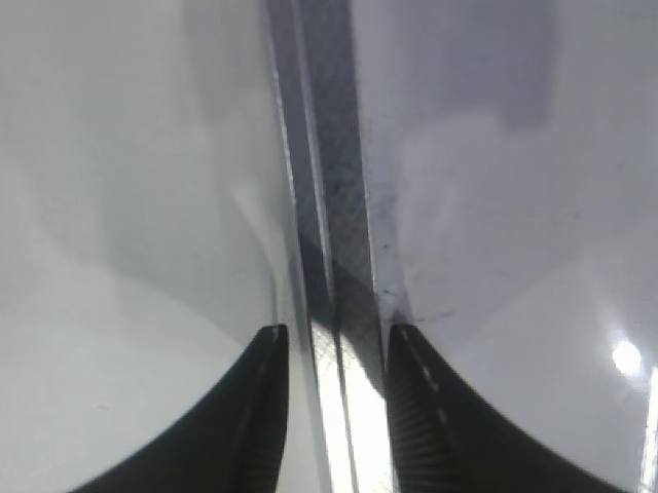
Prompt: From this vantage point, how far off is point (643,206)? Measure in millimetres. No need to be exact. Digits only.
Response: 126

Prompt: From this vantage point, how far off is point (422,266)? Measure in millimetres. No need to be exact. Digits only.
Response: 121

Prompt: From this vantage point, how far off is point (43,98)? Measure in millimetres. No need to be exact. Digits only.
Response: 104

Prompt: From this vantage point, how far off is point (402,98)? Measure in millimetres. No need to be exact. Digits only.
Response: 109

